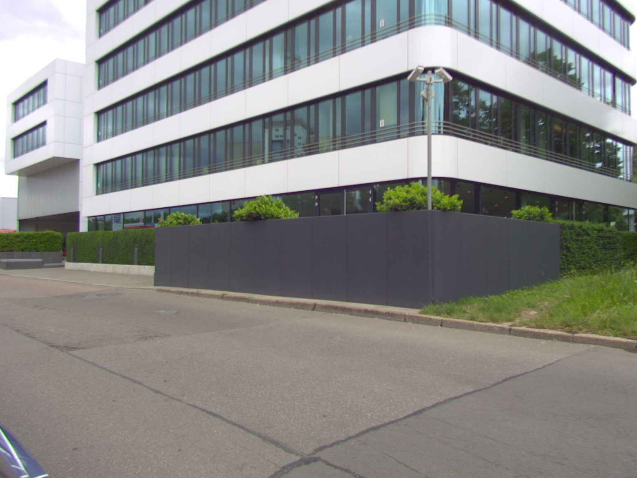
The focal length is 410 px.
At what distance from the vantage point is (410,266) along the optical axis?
7.84m

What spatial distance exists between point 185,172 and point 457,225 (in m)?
18.1

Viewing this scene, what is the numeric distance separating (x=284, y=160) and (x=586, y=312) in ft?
43.1

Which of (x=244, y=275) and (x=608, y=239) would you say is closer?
(x=244, y=275)

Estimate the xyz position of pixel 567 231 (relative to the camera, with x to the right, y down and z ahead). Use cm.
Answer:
(725, -21, 1173)

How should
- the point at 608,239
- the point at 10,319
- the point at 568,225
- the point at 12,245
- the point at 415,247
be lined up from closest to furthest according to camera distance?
the point at 415,247 < the point at 10,319 < the point at 568,225 < the point at 608,239 < the point at 12,245

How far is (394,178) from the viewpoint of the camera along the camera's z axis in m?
13.9

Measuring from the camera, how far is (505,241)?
365 inches

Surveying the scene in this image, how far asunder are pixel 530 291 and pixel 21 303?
41.7 feet

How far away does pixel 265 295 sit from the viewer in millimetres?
10339

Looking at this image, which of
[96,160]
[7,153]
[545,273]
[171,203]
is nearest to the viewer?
[545,273]

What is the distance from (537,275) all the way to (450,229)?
158 inches

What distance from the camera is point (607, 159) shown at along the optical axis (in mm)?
27768

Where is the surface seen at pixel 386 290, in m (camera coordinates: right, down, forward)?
(1.36, 1.00, 8.23)

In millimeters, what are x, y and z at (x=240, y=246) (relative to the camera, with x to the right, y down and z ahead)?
(-2070, 197, 11124)

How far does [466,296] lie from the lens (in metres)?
8.10

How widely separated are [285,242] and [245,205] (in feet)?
5.98

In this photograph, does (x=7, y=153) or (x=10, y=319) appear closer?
(x=10, y=319)

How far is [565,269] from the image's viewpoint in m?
11.5

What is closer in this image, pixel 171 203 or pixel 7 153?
pixel 171 203

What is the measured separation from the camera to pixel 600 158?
27.6 m

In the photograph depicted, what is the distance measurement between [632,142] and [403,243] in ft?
70.9

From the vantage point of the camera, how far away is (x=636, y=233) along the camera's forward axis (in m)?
17.8
